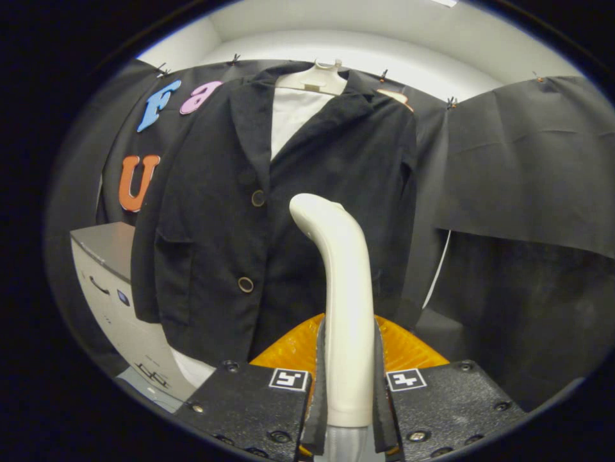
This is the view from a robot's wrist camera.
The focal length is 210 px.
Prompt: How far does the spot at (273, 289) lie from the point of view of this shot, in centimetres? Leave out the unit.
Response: 26.3

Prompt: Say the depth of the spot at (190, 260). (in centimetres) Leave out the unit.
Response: 26.2

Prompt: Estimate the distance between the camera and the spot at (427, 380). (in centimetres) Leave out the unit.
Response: 4.6

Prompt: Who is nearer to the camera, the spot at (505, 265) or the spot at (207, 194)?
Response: spot at (207, 194)

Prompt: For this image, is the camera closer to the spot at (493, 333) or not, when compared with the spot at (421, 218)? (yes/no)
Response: yes

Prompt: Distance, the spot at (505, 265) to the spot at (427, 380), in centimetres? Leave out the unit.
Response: 65.9

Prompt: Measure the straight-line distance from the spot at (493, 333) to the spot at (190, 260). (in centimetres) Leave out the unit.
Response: 83.1

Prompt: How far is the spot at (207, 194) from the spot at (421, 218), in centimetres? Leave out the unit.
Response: 79.9

